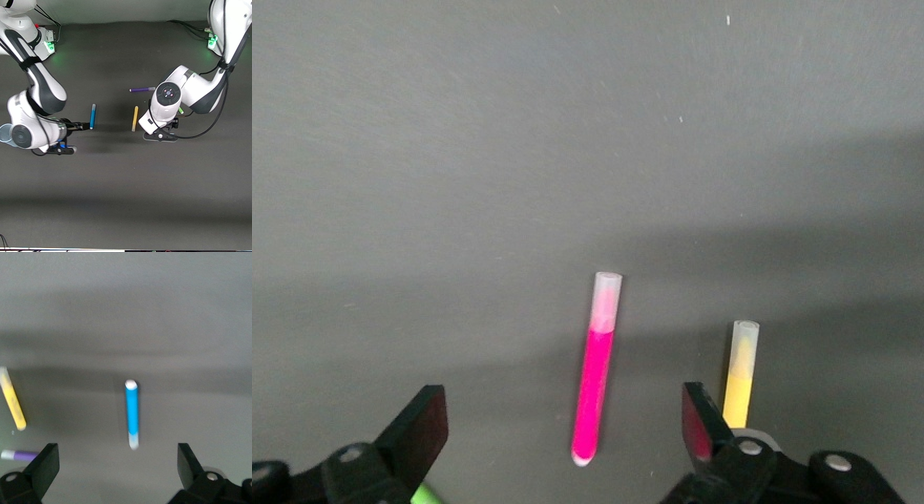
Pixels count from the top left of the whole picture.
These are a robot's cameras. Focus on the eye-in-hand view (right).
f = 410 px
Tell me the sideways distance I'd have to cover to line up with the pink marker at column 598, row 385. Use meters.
0.015 right
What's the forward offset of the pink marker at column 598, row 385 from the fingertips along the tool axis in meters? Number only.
0.099
